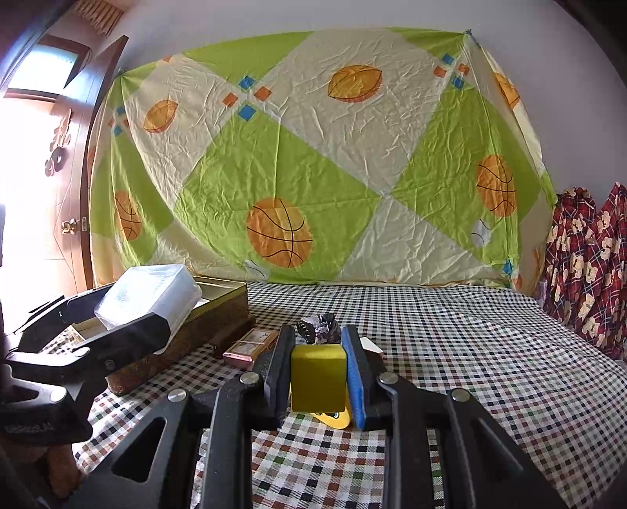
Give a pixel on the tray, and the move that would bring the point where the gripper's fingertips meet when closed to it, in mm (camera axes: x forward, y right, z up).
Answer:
(220,309), offset (197, -140, -22)

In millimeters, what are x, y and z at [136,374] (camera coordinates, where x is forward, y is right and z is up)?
(177, -182, -107)

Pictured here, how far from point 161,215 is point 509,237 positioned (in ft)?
3.075

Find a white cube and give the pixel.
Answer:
(370, 345)

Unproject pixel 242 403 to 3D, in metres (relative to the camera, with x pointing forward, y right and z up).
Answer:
(0.066, -0.023, -0.043)

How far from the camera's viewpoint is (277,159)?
1.648 feet

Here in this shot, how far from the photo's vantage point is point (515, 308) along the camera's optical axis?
0.365 m

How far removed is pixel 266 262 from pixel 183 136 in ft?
1.399

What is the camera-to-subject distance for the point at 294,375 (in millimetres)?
97

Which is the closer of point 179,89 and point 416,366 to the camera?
point 416,366

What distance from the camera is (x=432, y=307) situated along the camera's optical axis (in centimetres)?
40.7

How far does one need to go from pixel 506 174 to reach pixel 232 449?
0.696 metres

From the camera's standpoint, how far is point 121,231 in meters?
0.575

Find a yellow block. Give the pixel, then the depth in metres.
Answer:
(318, 378), 0.097 metres

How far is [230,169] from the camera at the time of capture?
1.689ft

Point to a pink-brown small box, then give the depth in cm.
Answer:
(251, 347), 26.1 cm

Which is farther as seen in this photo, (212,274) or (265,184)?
(212,274)

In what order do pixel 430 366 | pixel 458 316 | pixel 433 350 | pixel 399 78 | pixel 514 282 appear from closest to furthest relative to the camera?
pixel 430 366 < pixel 433 350 < pixel 458 316 < pixel 399 78 < pixel 514 282

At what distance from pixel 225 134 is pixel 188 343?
1.619ft

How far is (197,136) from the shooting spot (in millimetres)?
505

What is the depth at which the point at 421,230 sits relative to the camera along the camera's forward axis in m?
0.499
